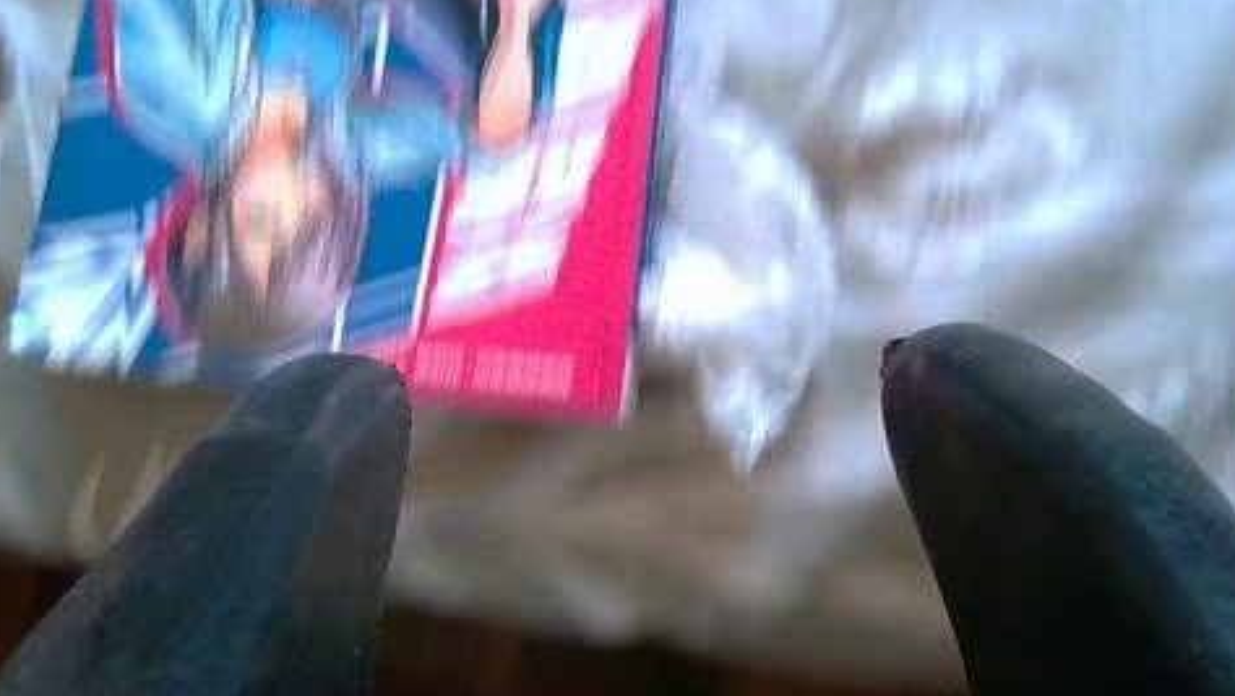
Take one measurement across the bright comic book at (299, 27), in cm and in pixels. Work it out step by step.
True span ≈ 15.7 cm
Edge pixels: (87, 6), (663, 64)
Span in pixels = √((663 − 87)² + (64 − 6)²) = 579 px
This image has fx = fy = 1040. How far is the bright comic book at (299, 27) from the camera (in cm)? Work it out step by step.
Distance = focal length × true span ÷ span in pixels = 1040 × 15.7 ÷ 579 = 28.2 cm
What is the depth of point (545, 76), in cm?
27.5
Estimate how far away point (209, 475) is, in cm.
7.1
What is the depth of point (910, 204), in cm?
27.7
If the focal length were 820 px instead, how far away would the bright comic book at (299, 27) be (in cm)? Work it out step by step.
Distance = focal length × true span ÷ span in pixels = 820 × 15.7 ÷ 579 = 22.2 cm
